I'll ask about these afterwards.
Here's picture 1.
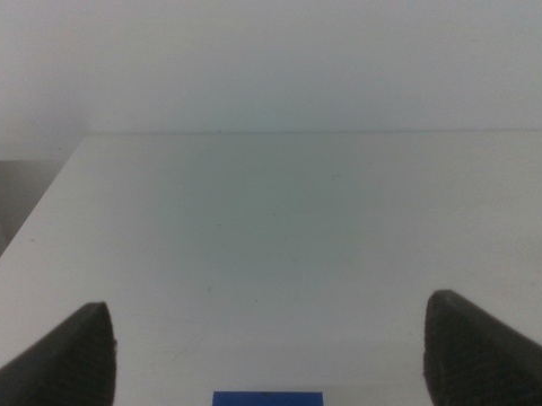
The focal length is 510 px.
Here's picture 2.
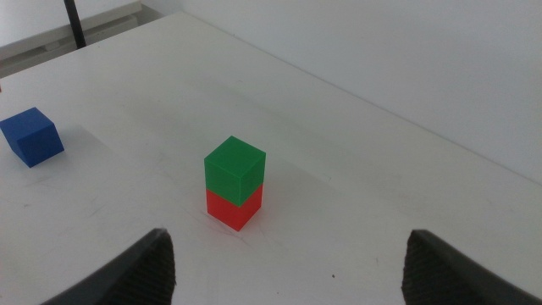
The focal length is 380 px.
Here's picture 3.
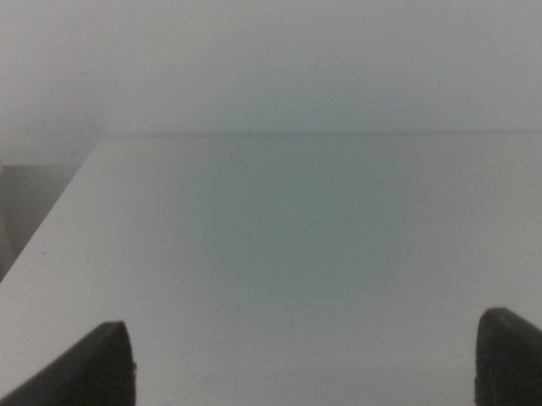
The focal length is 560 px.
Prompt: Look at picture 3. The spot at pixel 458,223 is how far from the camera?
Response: Looks like 18.4 inches.

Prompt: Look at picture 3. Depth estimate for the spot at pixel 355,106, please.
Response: About 24.5 inches from the camera.

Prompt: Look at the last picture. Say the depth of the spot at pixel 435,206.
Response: The camera is 19.5 inches from the spot at pixel 435,206.

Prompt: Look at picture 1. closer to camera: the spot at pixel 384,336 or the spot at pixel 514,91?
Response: The closer one is the spot at pixel 384,336.

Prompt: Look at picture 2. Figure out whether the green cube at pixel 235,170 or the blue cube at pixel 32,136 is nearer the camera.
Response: The green cube is closest.

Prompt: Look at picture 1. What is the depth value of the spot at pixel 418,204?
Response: Around 19.3 inches.

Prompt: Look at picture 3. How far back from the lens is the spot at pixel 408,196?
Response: 20.1 inches, roughly.

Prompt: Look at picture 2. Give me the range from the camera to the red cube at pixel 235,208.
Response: Maybe 17.7 inches.

